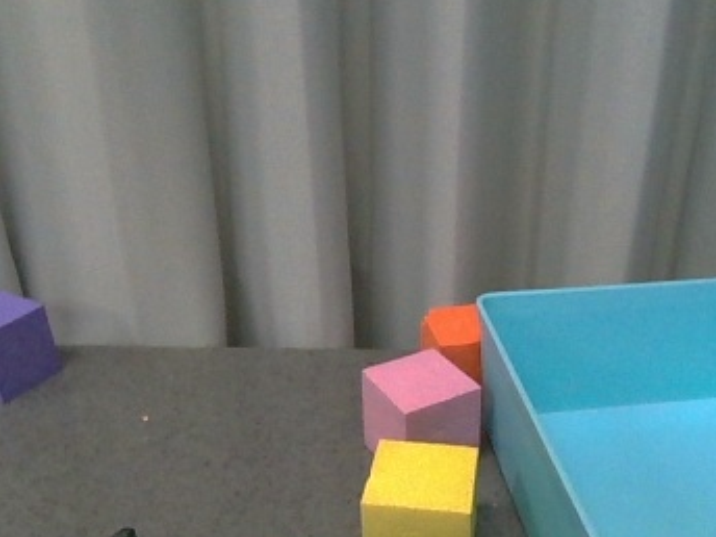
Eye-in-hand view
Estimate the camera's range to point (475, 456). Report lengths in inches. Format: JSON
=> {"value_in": 18.2}
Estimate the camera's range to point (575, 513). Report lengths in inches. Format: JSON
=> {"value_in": 14.3}
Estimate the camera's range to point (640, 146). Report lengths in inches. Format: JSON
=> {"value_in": 24.7}
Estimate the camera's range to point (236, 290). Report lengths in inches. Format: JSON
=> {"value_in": 29.2}
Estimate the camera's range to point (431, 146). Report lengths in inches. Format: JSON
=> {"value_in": 26.4}
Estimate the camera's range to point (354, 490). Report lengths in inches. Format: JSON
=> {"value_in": 21.1}
